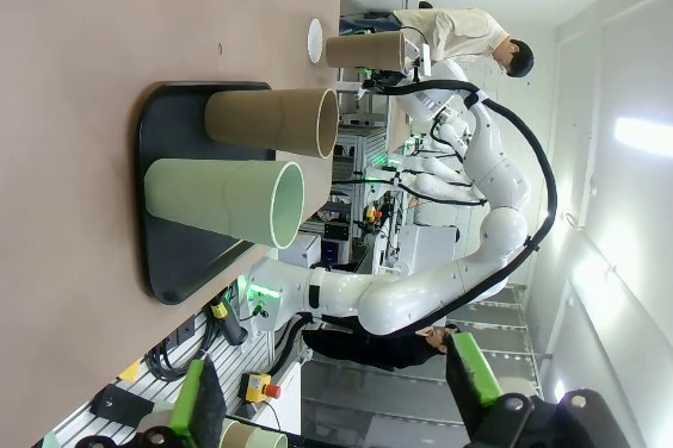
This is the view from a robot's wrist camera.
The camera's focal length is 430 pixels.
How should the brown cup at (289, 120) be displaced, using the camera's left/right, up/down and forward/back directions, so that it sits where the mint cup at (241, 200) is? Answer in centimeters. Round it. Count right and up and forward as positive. (-3, -9, -10)
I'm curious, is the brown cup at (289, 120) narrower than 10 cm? Yes.
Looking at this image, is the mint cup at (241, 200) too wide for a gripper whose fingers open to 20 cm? No.
